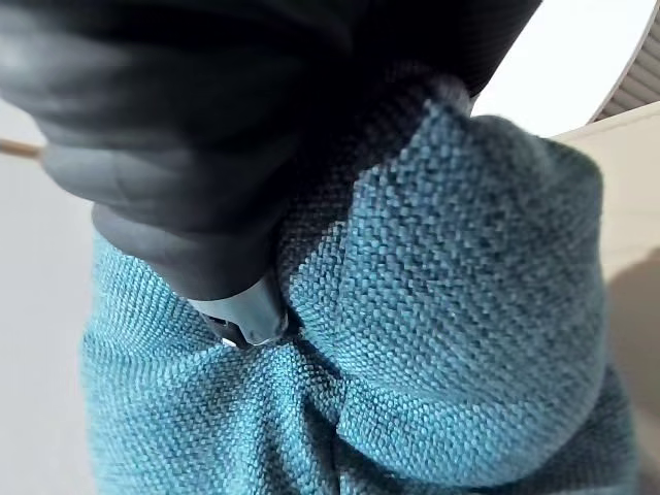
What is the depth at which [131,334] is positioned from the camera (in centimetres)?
8.3

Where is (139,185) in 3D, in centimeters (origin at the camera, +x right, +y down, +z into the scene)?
(-2.9, -1.2, 5.0)

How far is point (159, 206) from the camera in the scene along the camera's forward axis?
5.3 cm

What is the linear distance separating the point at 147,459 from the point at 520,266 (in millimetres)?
94

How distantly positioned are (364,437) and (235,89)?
3.01 inches

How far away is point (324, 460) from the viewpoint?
0.07 m

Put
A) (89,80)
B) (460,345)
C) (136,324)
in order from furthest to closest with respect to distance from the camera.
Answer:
1. (136,324)
2. (460,345)
3. (89,80)

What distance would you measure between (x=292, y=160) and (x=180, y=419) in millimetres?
68

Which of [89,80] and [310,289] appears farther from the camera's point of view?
[310,289]

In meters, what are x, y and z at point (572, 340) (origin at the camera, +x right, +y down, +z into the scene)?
(0.050, 0.016, 0.062)

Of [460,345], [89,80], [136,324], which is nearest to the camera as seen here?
[89,80]

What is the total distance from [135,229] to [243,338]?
37 millimetres

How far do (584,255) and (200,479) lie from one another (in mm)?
97

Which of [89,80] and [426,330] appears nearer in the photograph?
[89,80]

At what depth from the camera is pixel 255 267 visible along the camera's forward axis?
0.216 feet

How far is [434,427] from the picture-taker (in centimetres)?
6.7

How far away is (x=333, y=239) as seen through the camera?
0.200 ft

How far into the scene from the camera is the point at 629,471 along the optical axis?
0.253 feet

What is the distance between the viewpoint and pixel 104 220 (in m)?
0.06

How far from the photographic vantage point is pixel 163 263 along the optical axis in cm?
6.2

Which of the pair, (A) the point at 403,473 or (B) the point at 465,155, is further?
(A) the point at 403,473

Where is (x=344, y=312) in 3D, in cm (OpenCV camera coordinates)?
(0.5, 1.1, 6.3)

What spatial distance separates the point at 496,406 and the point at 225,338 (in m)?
0.06
